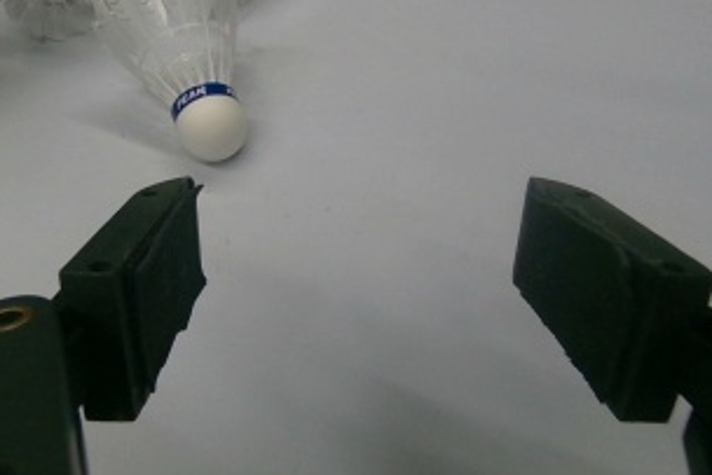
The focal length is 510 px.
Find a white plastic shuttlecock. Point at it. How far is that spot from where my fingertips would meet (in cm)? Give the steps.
Where the fingertips would meet: at (357, 228), depth ~ 11.2 cm
White plastic shuttlecock: at (165, 8), depth ~ 18.7 cm
Forward = object depth - fingertip depth = 18.7 - 11.2 = 7.5 cm
Right of the fingertips ~ -6.5 cm
Down from the fingertips ~ -7.7 cm
Total distance = sqrt(forward**2 + right**2 + down**2) = sqrt(7.5**2 + (-6.5)**2 + (-7.7)**2) = 12.6 cm
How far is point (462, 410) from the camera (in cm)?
12.2
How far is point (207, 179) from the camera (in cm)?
18.8
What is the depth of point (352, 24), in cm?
25.2
